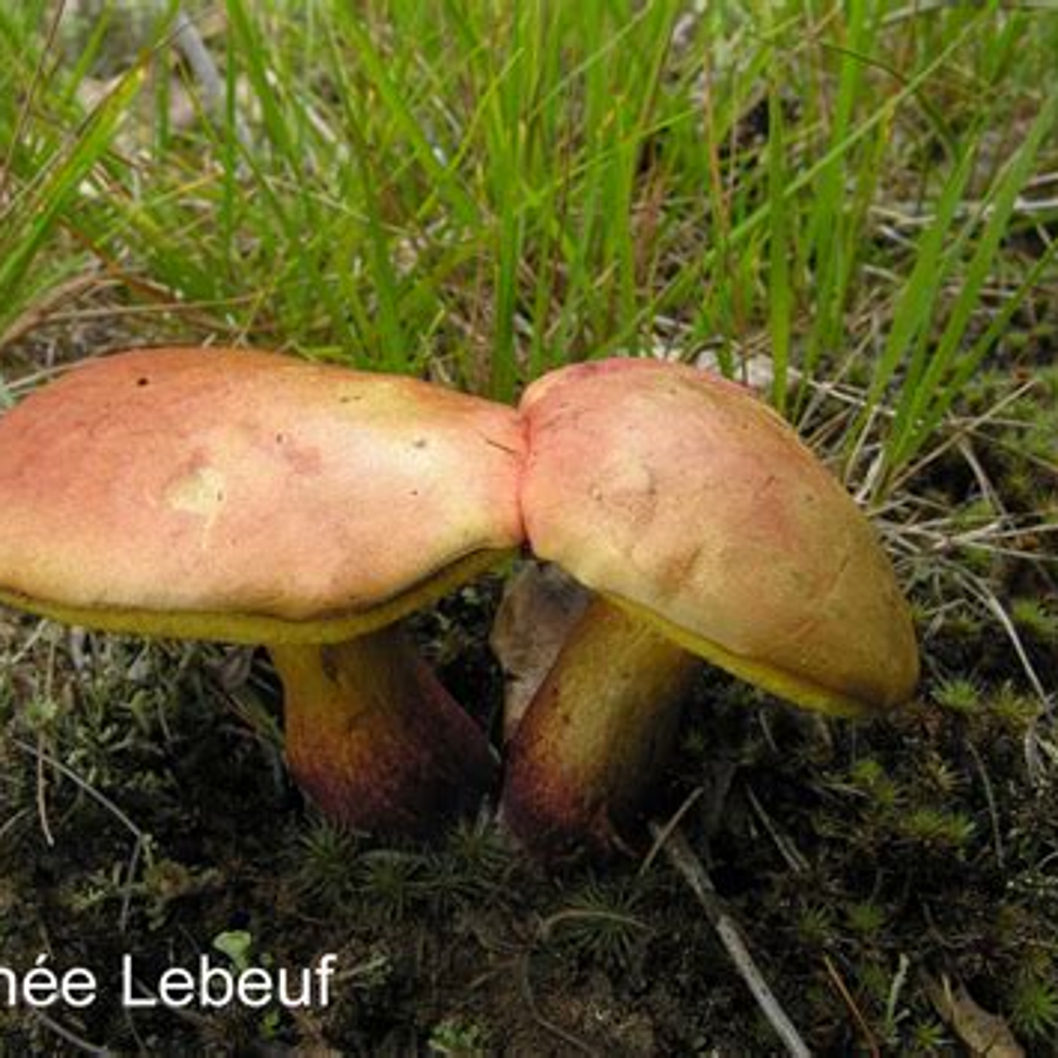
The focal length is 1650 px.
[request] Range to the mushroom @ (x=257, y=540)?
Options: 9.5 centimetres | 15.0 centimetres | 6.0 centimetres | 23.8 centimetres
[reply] 23.8 centimetres
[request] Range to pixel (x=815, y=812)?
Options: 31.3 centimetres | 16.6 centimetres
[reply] 31.3 centimetres
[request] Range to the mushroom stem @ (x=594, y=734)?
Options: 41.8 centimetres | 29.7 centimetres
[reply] 29.7 centimetres
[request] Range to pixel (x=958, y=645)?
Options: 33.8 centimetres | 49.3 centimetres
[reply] 33.8 centimetres
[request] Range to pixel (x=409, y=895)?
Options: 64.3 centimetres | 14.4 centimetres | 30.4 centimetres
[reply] 30.4 centimetres
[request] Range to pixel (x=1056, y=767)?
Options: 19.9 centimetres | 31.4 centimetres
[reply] 31.4 centimetres
